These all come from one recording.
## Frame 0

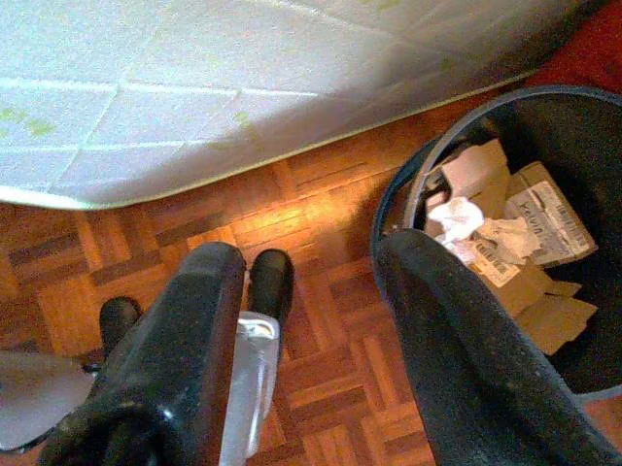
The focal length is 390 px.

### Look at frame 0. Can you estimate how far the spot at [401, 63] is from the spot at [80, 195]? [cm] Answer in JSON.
{"value_cm": 41.8}

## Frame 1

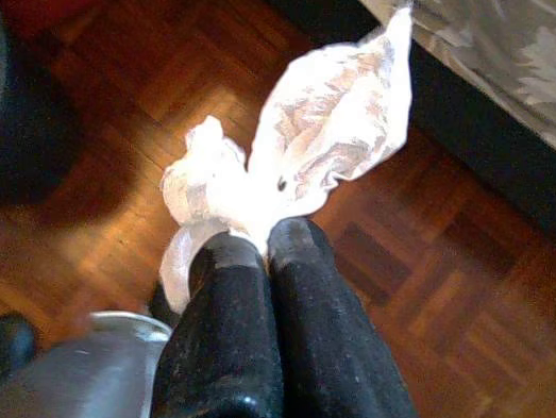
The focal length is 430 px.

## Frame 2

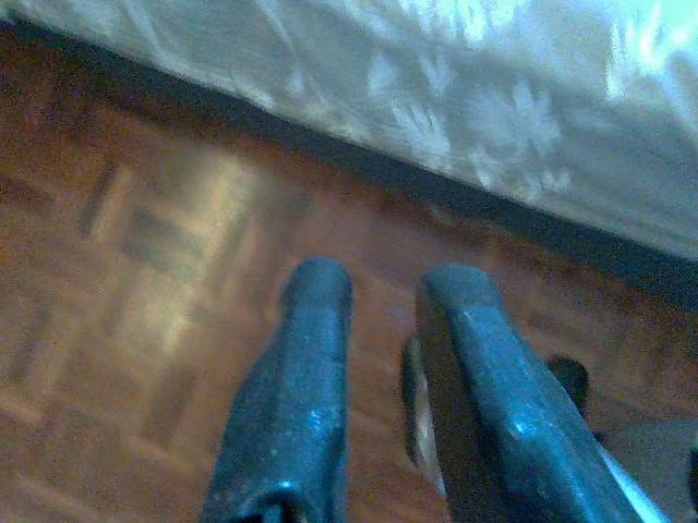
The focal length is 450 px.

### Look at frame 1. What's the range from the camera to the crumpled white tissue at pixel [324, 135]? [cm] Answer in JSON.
{"value_cm": 10.8}

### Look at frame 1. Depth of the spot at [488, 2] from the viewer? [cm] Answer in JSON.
{"value_cm": 39.4}

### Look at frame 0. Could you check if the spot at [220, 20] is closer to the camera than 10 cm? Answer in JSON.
{"value": false}

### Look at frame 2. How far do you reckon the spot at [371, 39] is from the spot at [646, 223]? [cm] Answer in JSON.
{"value_cm": 29.5}

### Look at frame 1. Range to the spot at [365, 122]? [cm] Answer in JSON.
{"value_cm": 10.8}

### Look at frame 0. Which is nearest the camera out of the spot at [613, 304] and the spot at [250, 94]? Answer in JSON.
{"value": "spot at [250, 94]"}

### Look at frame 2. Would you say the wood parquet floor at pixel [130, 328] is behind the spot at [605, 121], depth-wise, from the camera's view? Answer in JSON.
{"value": true}

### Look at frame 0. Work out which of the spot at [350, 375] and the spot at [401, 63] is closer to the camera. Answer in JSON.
{"value": "spot at [401, 63]"}

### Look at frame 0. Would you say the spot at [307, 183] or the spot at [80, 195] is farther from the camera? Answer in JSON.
{"value": "spot at [307, 183]"}

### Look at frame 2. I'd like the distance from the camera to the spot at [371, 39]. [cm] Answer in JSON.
{"value_cm": 30.2}

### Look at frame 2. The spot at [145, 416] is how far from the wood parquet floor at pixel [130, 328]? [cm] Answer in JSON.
{"value_cm": 14.0}

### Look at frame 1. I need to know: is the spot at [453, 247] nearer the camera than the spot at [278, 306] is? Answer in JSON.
{"value": false}

